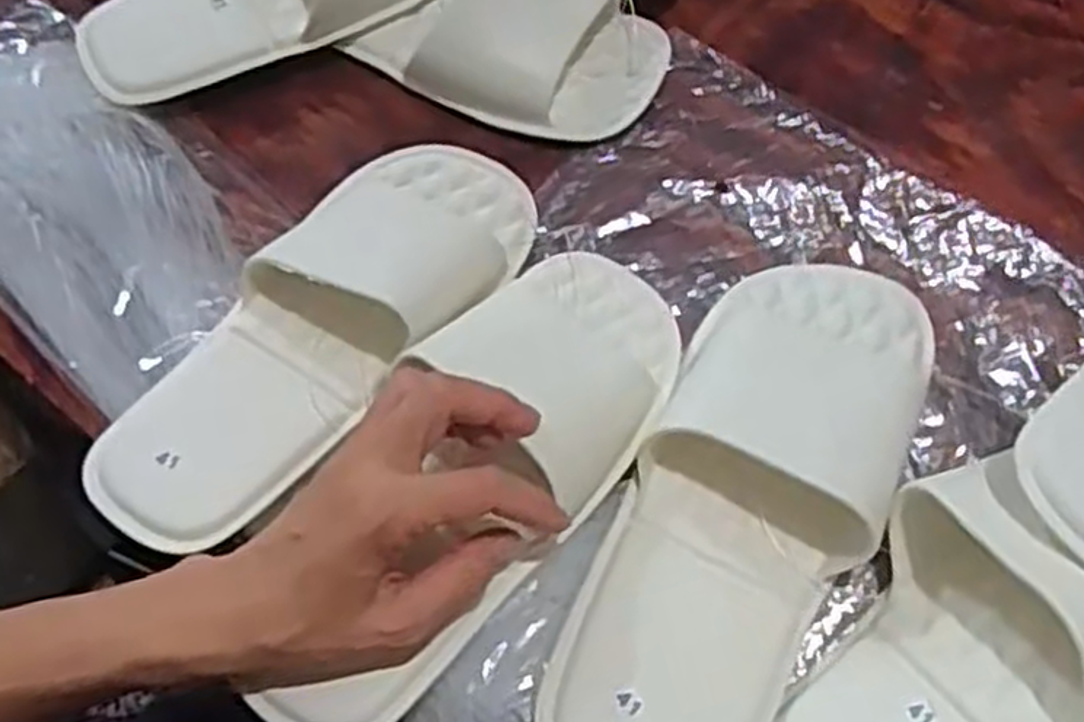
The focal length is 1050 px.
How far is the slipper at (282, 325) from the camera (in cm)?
48.3
